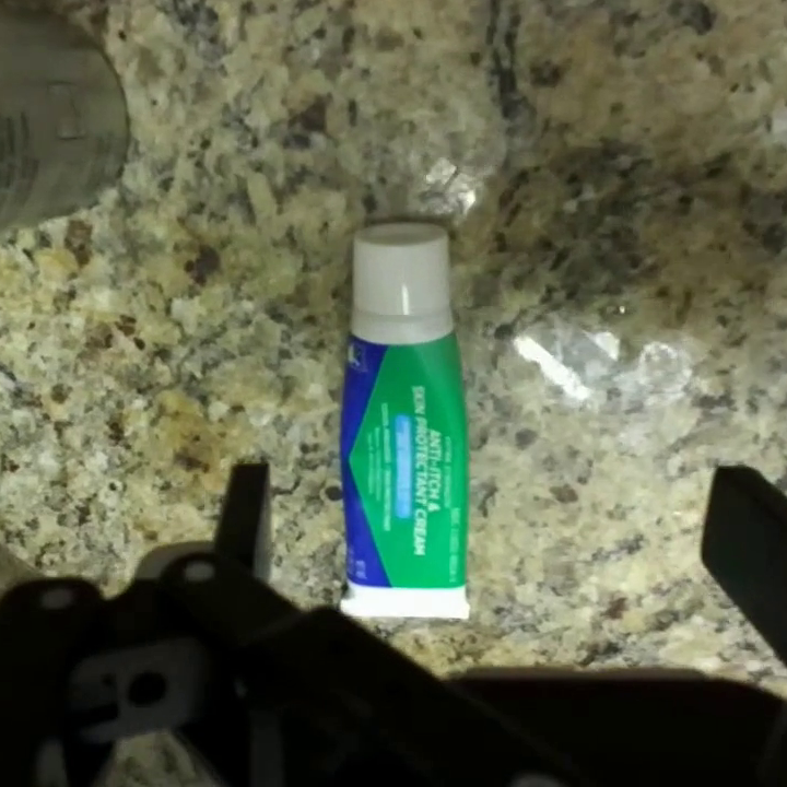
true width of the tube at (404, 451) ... 3.1 cm.
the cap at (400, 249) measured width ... 2.2 cm.
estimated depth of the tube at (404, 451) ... 20.4 cm.
